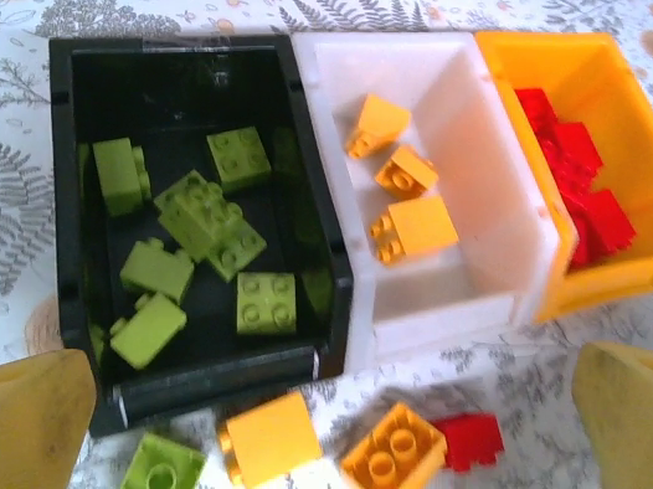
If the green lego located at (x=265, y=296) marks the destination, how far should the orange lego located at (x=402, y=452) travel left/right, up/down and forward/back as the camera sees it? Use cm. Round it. 7 centimeters left, 8 centimeters up, 2 centimeters forward
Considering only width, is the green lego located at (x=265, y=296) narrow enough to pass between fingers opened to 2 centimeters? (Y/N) N
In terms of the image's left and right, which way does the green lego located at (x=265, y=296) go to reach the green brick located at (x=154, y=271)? left
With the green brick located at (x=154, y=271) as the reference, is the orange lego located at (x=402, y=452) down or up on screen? down
